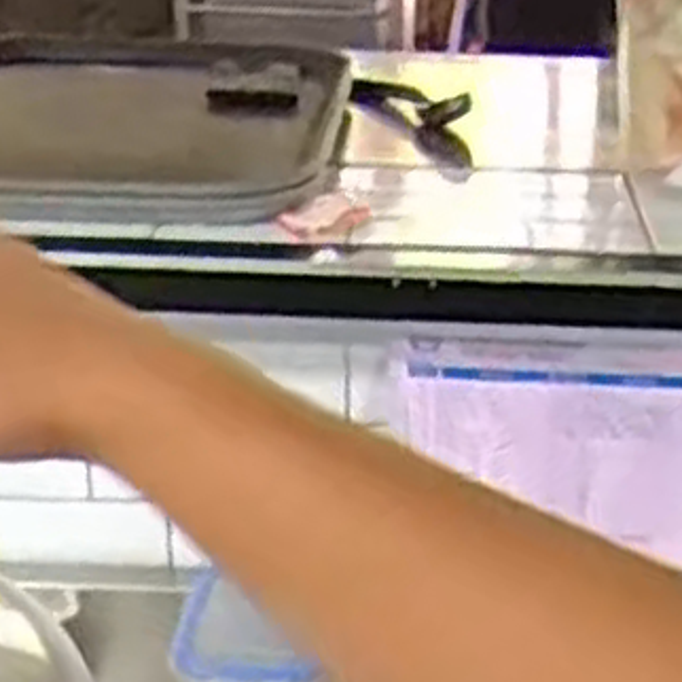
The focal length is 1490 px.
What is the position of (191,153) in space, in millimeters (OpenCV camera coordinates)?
(-122, -154, 1255)

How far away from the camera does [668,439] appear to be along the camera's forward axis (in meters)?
0.938

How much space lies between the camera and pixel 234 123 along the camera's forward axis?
1.233 m

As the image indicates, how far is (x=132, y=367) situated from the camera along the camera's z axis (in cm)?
40.4

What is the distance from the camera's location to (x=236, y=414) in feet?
1.294

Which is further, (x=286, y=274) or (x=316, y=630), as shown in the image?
(x=286, y=274)

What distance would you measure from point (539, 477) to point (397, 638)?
0.554 m

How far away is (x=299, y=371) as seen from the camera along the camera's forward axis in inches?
39.58

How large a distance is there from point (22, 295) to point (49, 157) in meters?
0.909

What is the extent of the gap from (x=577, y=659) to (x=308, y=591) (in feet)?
0.255

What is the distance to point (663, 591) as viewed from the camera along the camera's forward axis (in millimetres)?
349

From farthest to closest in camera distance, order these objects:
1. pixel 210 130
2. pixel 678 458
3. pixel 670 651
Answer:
pixel 210 130, pixel 678 458, pixel 670 651

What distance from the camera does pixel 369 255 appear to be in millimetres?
950

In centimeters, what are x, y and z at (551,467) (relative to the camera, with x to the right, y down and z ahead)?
(13.2, 7.9, 92.4)

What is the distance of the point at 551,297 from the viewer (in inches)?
37.62

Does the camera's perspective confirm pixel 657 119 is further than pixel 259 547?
Yes

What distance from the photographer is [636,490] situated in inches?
36.72

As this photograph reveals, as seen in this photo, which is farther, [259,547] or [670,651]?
[259,547]

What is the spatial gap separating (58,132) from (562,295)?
0.530 metres

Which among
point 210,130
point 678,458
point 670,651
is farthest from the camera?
point 210,130

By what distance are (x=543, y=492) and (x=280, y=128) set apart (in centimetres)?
43.1

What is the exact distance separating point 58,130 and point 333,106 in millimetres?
242

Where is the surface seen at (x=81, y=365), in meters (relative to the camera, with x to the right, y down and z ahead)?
(-0.069, 0.007, 0.406)
